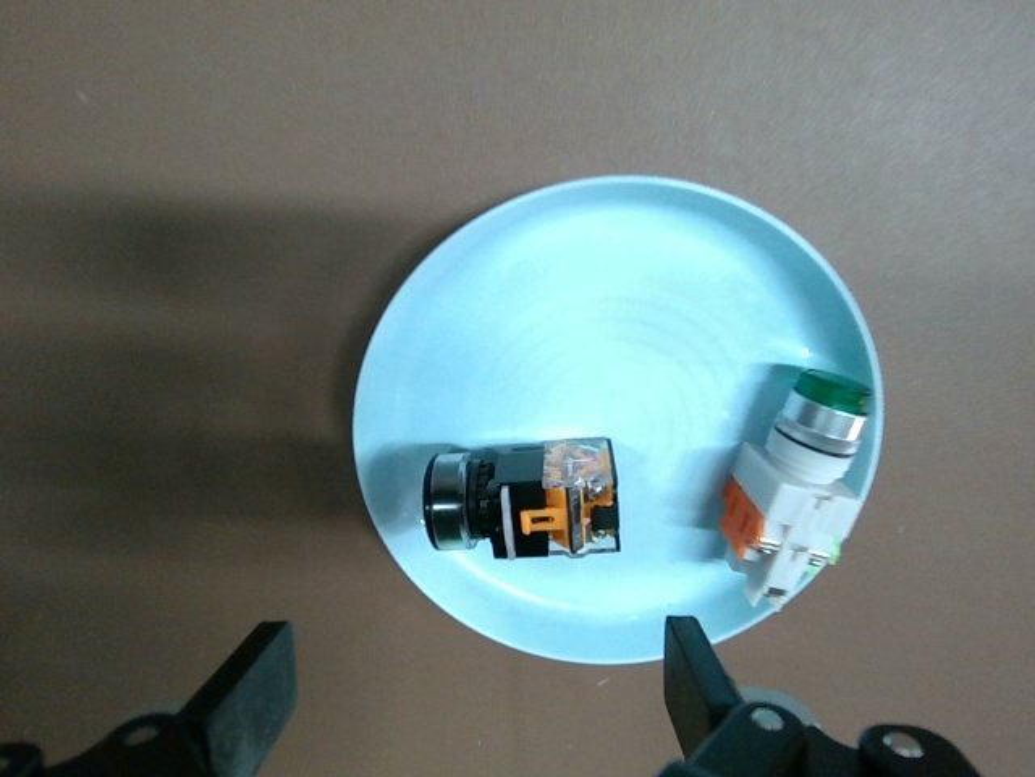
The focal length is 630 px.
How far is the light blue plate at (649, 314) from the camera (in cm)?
22.9
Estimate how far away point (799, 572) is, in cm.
21.5
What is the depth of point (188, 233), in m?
0.217
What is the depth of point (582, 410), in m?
0.235
